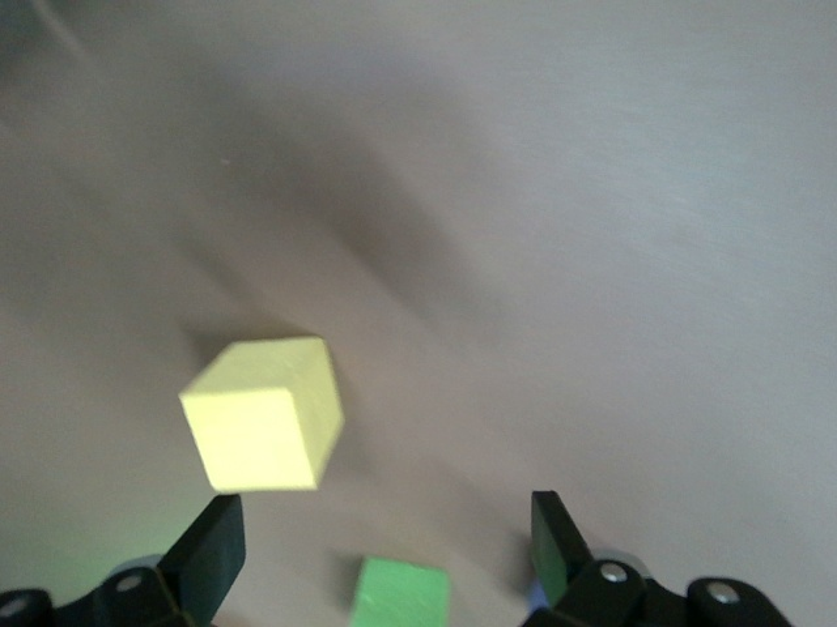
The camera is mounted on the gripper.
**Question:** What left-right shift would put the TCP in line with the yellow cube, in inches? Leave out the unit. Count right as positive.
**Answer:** -2.5

